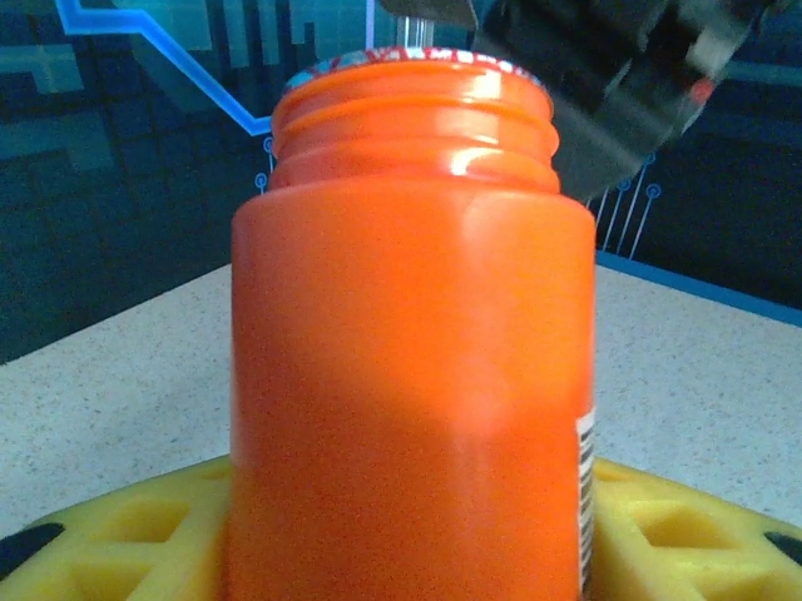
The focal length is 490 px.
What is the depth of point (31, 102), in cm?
37.1
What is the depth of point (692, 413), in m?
0.403
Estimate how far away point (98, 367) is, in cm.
41.5
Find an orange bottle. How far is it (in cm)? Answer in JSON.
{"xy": [414, 412], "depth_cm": 4.9}
